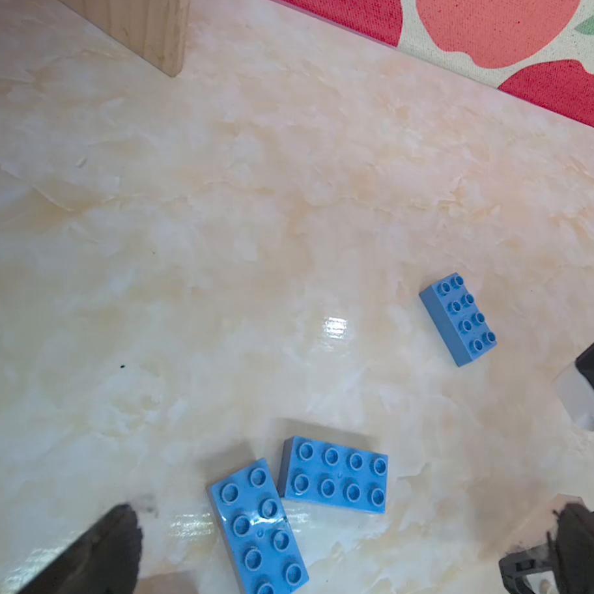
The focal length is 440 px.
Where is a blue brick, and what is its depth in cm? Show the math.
Pixel: (269, 568)
Endpoints: (229, 549), (289, 527)
Span in the image = sqrt((289 - 229)**2 + (549 - 527)**2) = 64 px
Physical span ~ 3.2 cm
Distance = focal length * physical span / span in the image = 440 * 3.2 / 64 = 22.0 cm
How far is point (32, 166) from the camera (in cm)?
27.8
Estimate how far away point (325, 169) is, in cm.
37.6
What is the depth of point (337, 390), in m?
0.301
